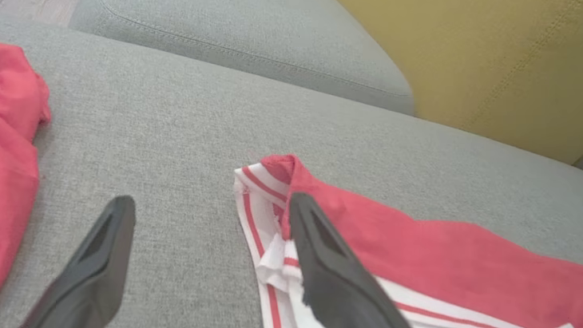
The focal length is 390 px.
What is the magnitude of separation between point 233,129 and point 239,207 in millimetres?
82

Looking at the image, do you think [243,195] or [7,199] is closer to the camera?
[7,199]

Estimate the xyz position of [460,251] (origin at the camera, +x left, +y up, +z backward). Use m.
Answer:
(-0.094, -0.050, -0.244)

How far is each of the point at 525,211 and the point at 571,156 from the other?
0.51m

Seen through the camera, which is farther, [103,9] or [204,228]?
[103,9]

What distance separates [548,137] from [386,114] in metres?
0.42

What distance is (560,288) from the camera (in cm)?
26.3

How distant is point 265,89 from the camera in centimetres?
37.9

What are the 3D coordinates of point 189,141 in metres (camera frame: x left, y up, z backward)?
(0.066, 0.015, -0.250)

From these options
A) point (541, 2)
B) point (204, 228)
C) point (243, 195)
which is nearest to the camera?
point (204, 228)

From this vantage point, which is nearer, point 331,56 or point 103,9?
point 103,9

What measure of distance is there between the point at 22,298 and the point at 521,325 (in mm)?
241

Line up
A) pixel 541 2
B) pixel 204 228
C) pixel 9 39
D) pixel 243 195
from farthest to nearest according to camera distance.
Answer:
pixel 541 2 > pixel 9 39 > pixel 243 195 > pixel 204 228

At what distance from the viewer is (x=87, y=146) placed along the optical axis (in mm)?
206

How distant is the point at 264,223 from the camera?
0.707 feet

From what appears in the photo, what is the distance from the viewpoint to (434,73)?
0.75 meters

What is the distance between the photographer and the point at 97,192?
0.609ft

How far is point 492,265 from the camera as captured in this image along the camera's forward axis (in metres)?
0.25

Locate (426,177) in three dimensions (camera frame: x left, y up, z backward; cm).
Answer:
(-10.9, -1.2, -35.1)

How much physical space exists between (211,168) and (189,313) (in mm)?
98

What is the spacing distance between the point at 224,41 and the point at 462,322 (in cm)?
44.5

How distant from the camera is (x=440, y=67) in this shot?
0.74 m

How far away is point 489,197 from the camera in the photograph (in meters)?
0.37
